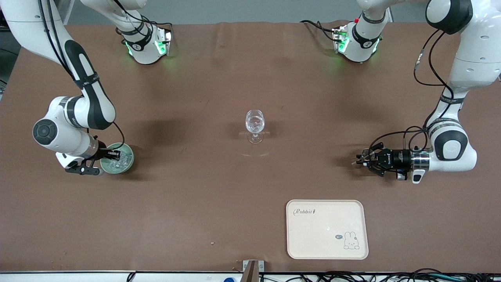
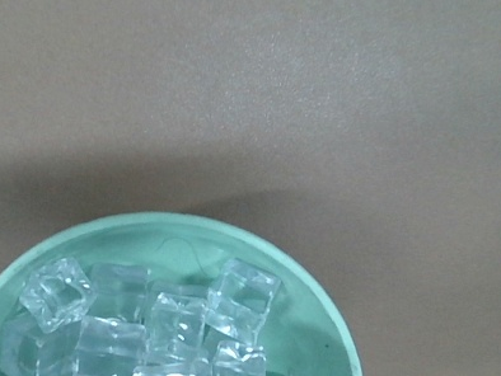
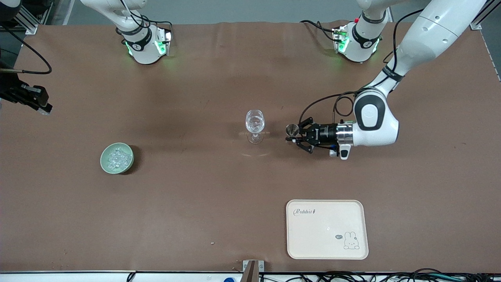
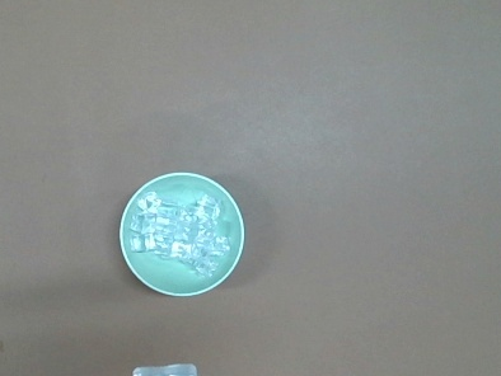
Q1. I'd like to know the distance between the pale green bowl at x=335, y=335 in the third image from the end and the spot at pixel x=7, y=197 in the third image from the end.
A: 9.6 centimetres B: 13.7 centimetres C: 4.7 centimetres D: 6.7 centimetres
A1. B

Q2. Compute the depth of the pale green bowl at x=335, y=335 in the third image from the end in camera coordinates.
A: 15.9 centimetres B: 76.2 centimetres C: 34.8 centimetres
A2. A

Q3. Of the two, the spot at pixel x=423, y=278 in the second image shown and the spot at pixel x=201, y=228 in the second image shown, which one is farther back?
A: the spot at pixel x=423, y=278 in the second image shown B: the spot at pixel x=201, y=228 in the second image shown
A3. A

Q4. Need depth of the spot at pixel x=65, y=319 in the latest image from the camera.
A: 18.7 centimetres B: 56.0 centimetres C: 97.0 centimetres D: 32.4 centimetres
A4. B

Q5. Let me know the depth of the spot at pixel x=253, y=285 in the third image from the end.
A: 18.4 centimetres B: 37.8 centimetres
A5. A

